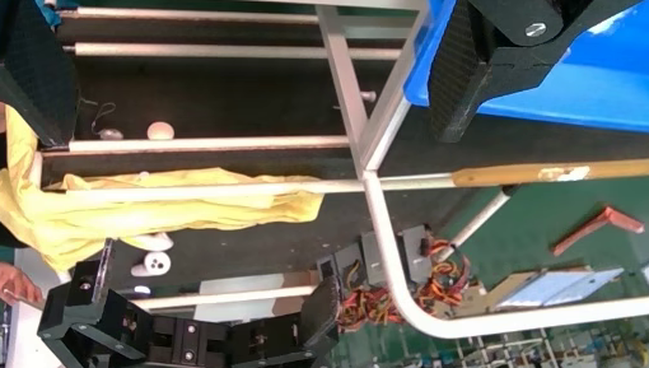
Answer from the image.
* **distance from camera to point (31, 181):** 99.7 cm
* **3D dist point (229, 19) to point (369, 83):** 39.6 cm
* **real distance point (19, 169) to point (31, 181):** 2.9 cm
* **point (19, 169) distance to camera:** 98.7 cm
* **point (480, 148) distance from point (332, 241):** 85.1 cm
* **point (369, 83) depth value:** 126.4 cm
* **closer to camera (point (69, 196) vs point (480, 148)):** point (480, 148)
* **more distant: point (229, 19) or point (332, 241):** point (332, 241)
